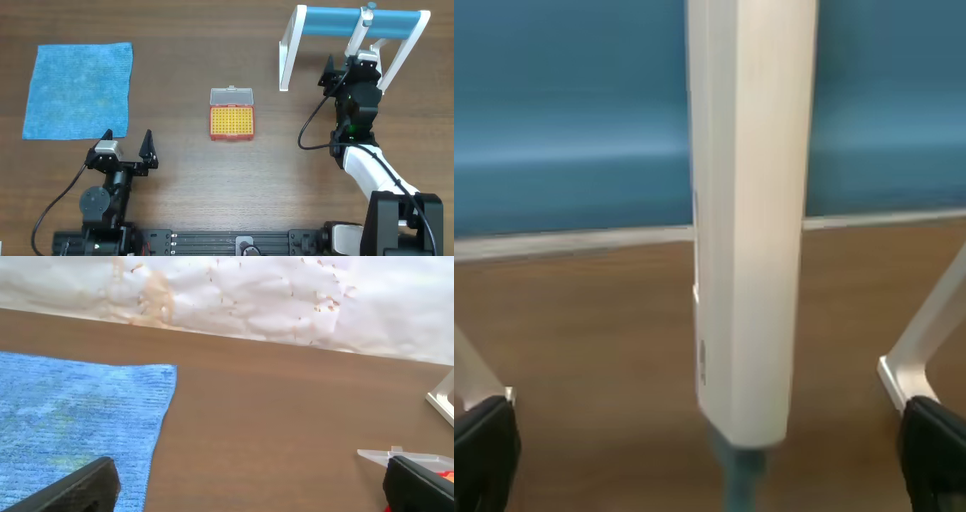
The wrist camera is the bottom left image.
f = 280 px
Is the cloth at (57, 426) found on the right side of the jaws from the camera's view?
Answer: nope
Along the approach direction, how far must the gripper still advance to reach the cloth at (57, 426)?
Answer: 17.2 centimetres
